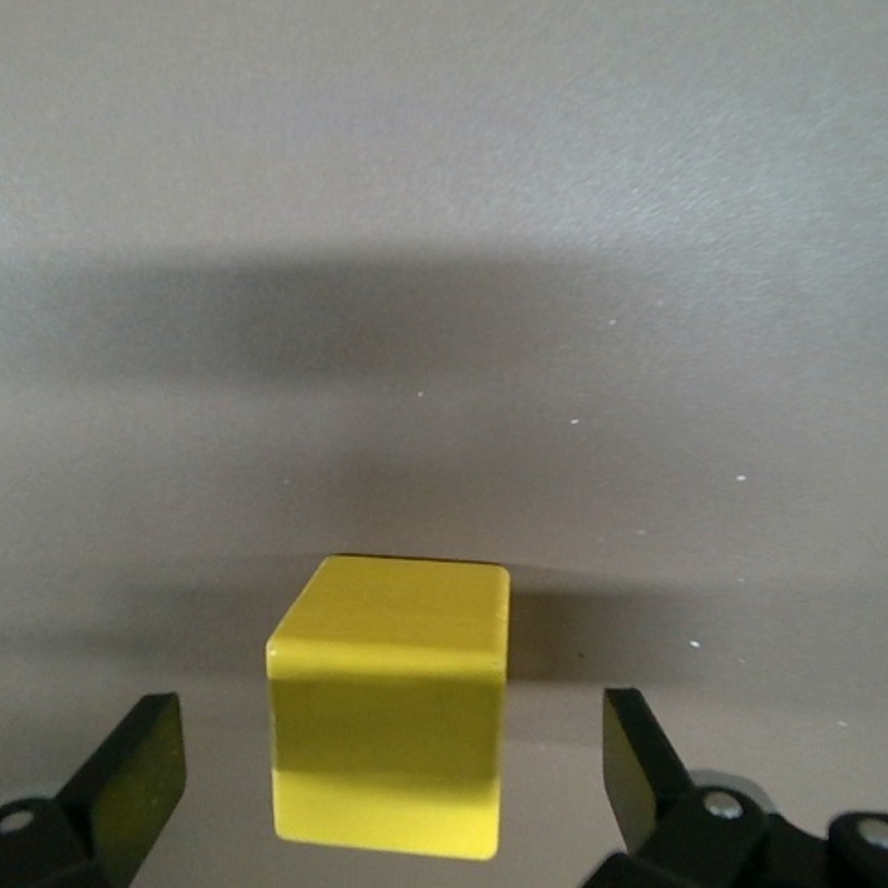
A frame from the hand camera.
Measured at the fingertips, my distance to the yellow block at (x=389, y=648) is 2 cm.
